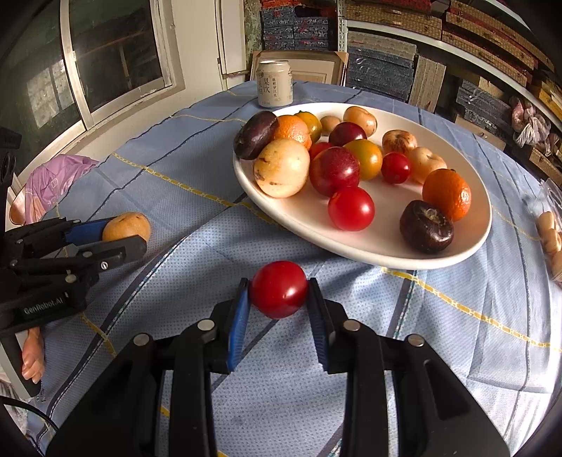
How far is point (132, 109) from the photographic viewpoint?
0.819 meters

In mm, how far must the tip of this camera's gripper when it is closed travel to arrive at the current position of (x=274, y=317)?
23

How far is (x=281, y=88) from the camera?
0.314m

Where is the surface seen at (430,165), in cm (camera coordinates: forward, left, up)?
(15.7, -14.2, 6.0)

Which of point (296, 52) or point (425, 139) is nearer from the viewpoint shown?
point (425, 139)

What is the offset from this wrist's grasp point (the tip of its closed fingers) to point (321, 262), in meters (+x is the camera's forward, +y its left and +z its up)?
(0.010, -0.028, 0.016)

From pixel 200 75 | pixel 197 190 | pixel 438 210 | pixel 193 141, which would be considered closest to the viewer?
pixel 438 210

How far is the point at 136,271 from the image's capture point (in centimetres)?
14.1

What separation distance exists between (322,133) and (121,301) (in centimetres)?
26.3

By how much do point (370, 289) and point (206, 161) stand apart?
217 mm

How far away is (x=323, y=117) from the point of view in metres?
0.235

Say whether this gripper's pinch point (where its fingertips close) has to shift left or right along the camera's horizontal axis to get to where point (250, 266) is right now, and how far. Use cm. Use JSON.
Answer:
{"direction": "left", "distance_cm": 1.9}

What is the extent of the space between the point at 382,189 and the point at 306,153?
8.2 cm

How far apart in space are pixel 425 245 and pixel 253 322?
11.8 centimetres

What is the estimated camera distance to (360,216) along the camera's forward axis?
0.428 ft

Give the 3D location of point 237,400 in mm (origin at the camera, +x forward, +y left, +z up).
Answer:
(88, 21, -91)

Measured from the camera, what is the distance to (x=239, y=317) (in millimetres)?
87

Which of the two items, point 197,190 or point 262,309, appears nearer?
point 262,309

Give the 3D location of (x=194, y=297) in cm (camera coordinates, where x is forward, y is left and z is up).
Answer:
(12.9, 5.4, -4.4)

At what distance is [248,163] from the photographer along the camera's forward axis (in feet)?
0.538

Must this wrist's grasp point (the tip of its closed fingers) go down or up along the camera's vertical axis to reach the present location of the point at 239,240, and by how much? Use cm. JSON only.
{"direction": "up", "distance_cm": 3.0}

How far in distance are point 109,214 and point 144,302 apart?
13.6cm

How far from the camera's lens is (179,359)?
0.055m

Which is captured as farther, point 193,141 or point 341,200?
point 193,141

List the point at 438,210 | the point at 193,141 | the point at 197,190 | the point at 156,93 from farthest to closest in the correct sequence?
1. the point at 156,93
2. the point at 193,141
3. the point at 197,190
4. the point at 438,210

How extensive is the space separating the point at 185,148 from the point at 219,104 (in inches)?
7.79

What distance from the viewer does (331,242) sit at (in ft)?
0.359
